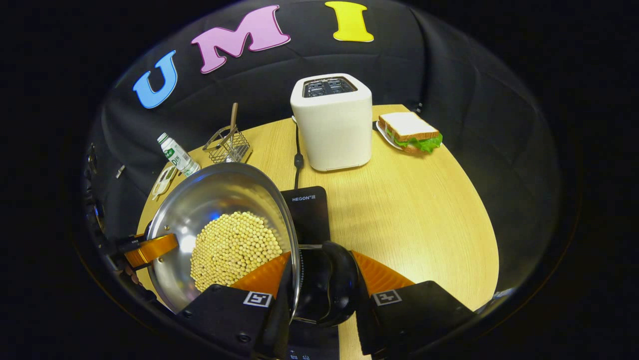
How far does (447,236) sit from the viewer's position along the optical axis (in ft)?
0.58

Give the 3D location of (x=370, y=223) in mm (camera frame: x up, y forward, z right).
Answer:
(-69, 229, 75)

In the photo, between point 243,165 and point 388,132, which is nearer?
point 243,165

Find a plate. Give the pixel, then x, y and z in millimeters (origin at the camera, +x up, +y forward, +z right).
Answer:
(388, 139), at (111, 323, 150)

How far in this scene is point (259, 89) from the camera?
0.51 metres

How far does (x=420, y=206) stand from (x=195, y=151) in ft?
2.78

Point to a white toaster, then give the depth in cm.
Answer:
[334,125], 21.9 cm

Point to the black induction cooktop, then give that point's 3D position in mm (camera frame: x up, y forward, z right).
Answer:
(307, 210), at (-43, 220, -18)

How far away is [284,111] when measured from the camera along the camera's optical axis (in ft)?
2.01

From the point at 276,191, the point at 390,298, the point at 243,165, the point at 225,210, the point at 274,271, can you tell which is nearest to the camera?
the point at 390,298

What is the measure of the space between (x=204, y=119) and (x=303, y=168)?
63.3cm

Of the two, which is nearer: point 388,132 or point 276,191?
point 276,191

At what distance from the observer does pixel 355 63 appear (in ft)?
1.48

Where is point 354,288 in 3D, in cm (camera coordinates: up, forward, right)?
(-7.5, 7.9, 2.1)

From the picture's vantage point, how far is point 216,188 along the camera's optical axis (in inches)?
8.28

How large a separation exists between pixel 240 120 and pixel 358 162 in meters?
0.60

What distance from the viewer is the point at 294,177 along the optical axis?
0.33m

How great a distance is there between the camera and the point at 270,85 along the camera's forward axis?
1.659ft

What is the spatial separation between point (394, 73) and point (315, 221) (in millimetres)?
732

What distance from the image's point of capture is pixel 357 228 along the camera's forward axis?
22.8 cm
